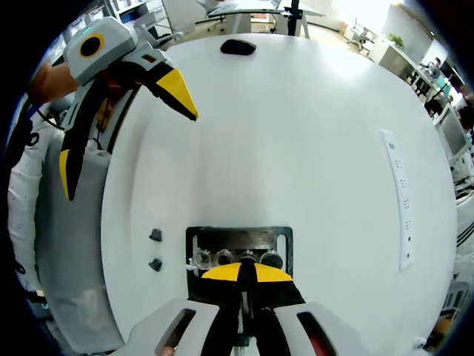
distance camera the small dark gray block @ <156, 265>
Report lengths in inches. 6.9 in
